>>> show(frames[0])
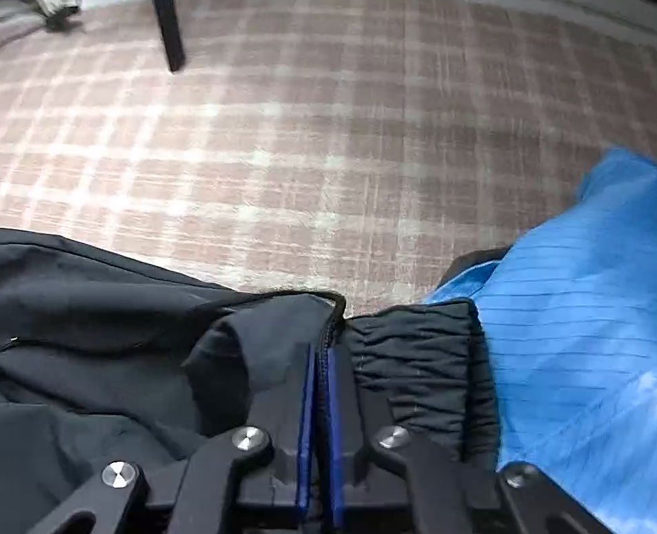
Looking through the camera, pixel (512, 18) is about 28.1 centimeters away.
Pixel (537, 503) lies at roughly 5.6 centimeters from the camera.
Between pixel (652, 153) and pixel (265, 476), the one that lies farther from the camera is pixel (652, 153).
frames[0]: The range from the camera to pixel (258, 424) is 8.3 centimeters.
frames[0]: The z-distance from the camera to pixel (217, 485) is 6.2 centimeters.
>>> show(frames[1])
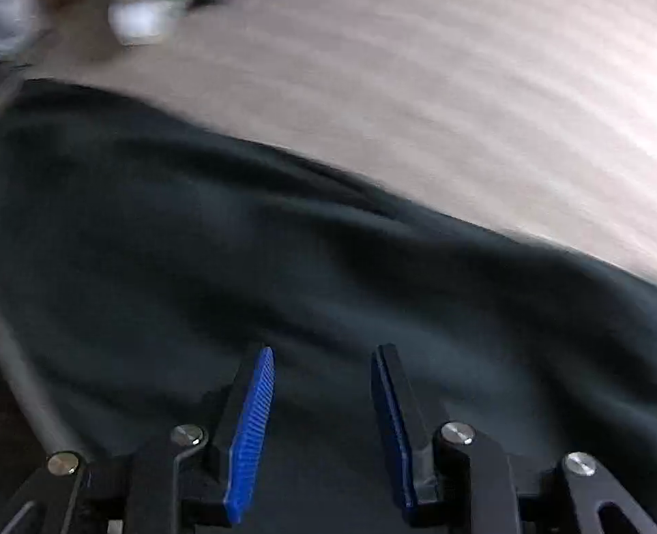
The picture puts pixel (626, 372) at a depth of 16.8 centimeters.
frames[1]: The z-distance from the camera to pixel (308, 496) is 17.8 centimeters.
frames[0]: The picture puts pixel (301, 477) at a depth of 6.9 centimeters.
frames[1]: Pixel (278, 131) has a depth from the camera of 27.1 centimeters.
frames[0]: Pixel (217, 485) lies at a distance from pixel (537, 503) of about 5.4 centimeters.
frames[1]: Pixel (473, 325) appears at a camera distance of 19.9 centimeters.
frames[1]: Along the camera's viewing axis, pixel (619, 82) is 24.8 centimeters out.
